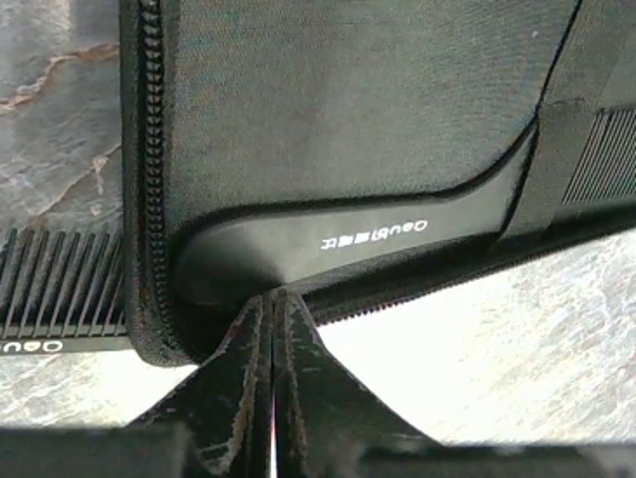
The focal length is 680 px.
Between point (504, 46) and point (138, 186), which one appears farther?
point (504, 46)

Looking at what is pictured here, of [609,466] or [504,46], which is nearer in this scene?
[609,466]

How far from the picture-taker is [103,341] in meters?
0.143

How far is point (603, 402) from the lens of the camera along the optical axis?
34.9 centimetres

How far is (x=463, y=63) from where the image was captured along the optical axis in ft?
0.460

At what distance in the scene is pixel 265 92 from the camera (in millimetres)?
118

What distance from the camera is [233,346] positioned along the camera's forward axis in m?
0.109

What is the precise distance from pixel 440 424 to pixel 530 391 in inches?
2.00

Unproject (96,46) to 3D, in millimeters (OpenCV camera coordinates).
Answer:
(-35, -30, 105)

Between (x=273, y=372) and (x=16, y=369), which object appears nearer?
(x=273, y=372)

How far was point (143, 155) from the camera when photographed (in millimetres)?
108

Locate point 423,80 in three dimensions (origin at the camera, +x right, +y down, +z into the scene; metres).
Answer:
(0.021, -0.032, 0.137)

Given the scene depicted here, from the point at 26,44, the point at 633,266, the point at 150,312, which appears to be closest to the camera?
the point at 26,44

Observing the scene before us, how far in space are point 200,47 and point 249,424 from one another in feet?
0.192

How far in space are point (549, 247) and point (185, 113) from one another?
12.8cm

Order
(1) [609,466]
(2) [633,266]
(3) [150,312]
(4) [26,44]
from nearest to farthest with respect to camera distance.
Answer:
(1) [609,466], (4) [26,44], (3) [150,312], (2) [633,266]

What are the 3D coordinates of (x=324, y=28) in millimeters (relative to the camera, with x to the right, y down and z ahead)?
(1, -36, 117)

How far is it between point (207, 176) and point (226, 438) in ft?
0.191

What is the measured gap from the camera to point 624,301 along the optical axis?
0.285 metres

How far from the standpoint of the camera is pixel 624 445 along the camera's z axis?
3.5 centimetres

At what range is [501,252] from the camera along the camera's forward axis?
0.620ft

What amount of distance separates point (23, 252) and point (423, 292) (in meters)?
0.098

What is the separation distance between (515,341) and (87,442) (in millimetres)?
234
